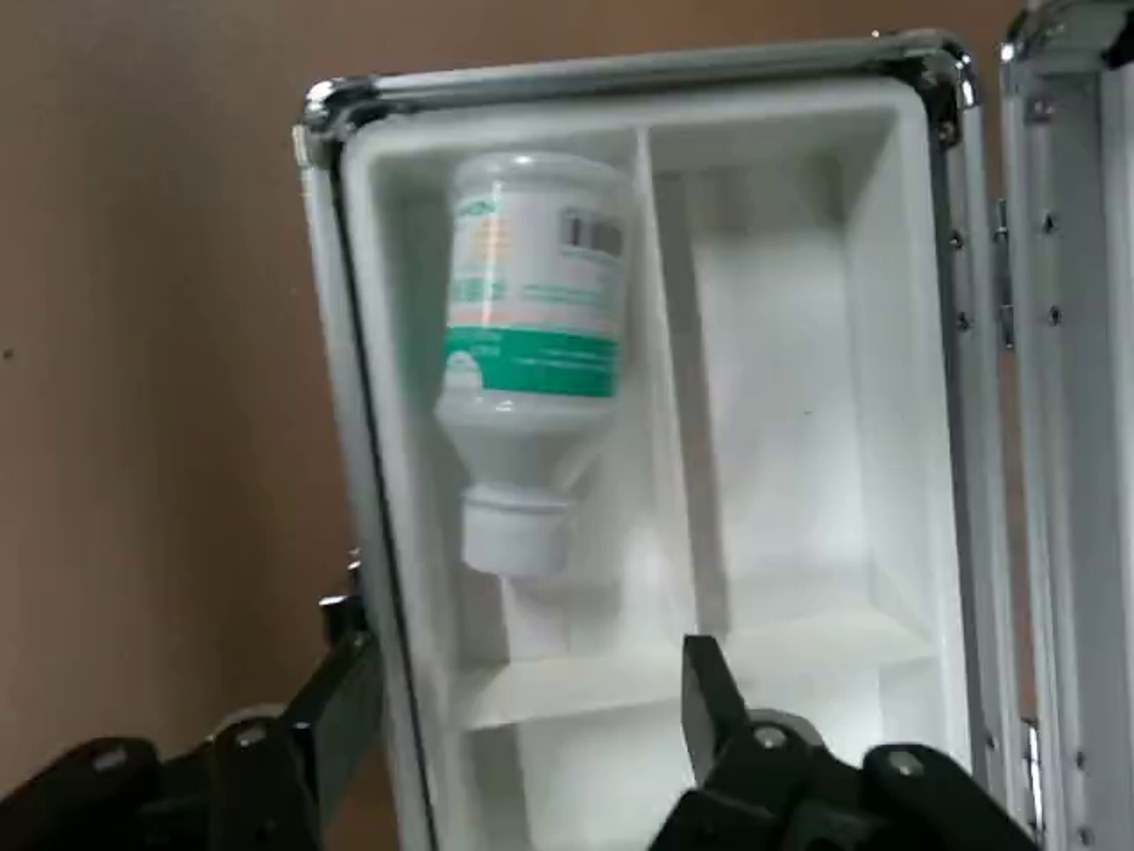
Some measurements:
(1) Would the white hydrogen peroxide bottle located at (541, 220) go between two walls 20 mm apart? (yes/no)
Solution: no
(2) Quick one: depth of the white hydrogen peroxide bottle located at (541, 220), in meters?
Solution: 0.156 m
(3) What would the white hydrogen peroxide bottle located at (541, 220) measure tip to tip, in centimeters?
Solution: 9.9 cm
